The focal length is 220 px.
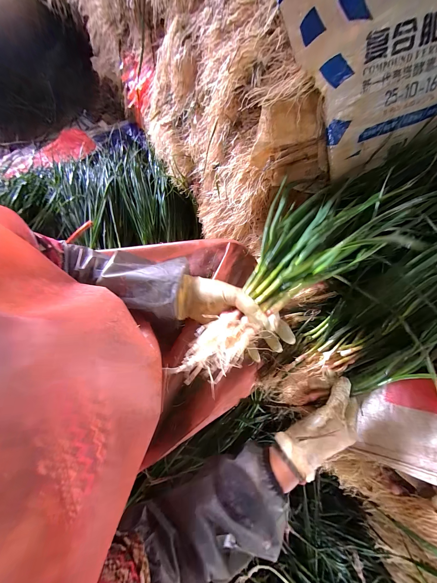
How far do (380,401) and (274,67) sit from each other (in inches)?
23.35

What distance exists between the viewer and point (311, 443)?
272mm

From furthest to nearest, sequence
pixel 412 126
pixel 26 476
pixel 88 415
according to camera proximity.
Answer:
1. pixel 412 126
2. pixel 88 415
3. pixel 26 476

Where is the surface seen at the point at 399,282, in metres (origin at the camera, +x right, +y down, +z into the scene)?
(0.319, -0.015, 0.383)

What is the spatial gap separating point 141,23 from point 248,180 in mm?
579

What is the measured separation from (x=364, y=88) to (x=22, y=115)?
1.302 meters

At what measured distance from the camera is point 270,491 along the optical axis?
0.257 m

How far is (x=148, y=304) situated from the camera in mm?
291

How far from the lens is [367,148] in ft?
1.391

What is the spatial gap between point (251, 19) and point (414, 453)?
0.715 m

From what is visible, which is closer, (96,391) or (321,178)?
(96,391)

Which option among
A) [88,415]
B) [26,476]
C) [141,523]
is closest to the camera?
[26,476]

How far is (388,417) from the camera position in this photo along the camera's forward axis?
356 millimetres

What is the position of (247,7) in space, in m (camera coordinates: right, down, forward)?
(0.047, -0.459, 0.350)

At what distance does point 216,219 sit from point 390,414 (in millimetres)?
542

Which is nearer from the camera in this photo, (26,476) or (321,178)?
(26,476)

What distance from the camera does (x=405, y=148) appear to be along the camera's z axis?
0.443 m

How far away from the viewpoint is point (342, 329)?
0.395 m

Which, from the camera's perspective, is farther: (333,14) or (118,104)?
(118,104)

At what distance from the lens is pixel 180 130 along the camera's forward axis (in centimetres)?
58.0

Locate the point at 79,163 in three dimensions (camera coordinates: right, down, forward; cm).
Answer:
(-49.9, -45.9, 77.8)

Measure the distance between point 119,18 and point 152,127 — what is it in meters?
0.290

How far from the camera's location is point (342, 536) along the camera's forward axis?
0.502 meters
